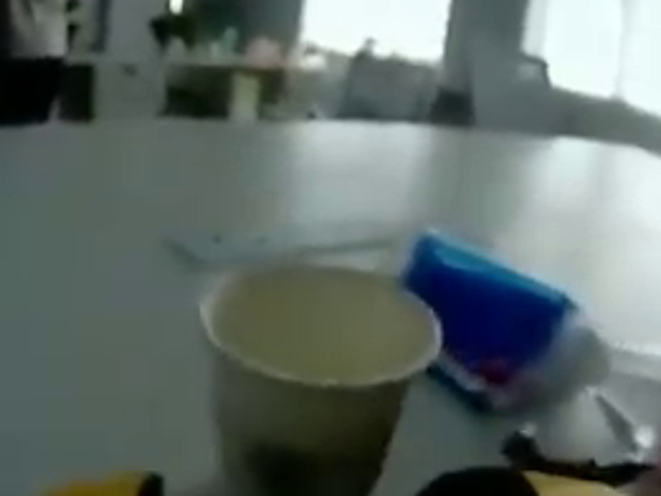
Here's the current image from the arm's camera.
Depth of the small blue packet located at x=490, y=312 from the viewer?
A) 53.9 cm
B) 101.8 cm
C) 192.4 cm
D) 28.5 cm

D)

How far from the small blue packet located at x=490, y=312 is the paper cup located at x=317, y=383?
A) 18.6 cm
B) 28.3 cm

A)

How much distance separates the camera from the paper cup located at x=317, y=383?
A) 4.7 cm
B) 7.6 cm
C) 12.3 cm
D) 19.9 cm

C)

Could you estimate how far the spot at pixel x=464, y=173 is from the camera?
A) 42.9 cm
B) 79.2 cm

B)

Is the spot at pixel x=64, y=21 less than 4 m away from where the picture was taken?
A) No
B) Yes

B)

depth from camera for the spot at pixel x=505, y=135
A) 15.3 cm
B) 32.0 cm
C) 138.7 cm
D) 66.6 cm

C)

